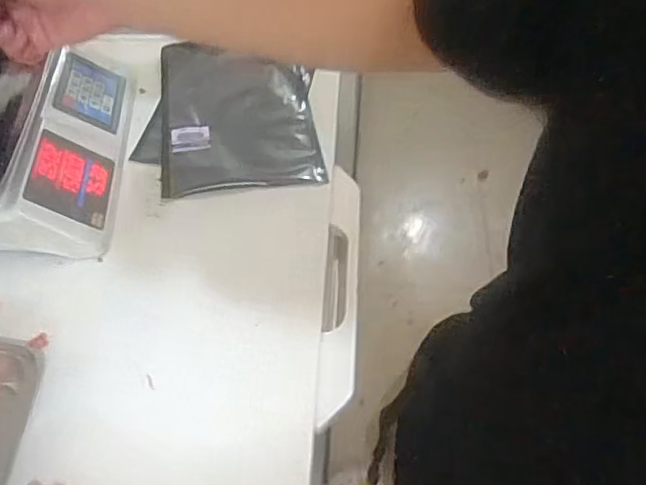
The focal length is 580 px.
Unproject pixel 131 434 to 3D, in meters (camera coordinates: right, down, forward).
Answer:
(-0.177, 0.175, 0.533)

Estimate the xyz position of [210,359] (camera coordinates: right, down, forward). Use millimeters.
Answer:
(-112, 115, 579)

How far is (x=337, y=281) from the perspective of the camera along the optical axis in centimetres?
64.9

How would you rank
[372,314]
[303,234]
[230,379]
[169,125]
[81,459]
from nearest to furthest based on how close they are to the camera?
[81,459]
[230,379]
[303,234]
[169,125]
[372,314]

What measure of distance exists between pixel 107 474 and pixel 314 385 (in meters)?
0.205

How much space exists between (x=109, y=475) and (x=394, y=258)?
138.0 centimetres

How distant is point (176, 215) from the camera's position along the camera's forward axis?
67.7 cm

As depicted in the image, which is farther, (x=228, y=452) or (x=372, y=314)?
(x=372, y=314)

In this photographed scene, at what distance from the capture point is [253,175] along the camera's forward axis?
0.712 meters

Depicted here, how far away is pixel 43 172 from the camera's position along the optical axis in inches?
24.32

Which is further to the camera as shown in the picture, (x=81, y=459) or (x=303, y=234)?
(x=303, y=234)

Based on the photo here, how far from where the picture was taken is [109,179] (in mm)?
689

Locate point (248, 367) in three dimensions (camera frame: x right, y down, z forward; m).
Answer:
(-0.076, 0.121, 0.583)

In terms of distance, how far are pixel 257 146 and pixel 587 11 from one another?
0.424 meters

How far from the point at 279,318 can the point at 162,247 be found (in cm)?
16.1

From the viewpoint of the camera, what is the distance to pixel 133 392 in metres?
0.550

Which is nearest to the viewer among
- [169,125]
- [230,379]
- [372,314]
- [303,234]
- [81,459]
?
[81,459]

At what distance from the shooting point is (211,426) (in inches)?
21.70

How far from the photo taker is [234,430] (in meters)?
0.553

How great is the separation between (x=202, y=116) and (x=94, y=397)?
39.6cm

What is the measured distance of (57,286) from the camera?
2.019ft

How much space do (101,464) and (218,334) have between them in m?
0.159
